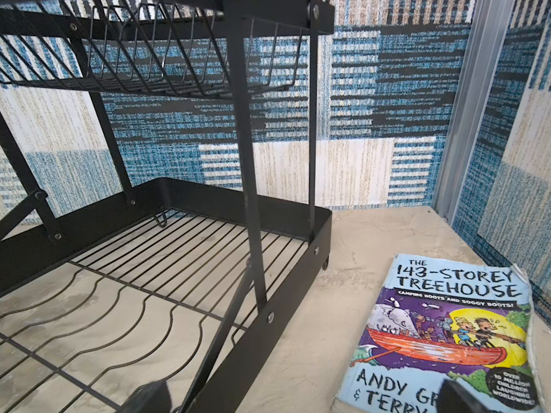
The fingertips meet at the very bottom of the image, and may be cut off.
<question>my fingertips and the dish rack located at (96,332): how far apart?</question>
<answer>26.9 centimetres</answer>
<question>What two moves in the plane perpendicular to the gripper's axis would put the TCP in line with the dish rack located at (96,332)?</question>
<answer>left: 20.3 centimetres / down: 10.6 centimetres</answer>
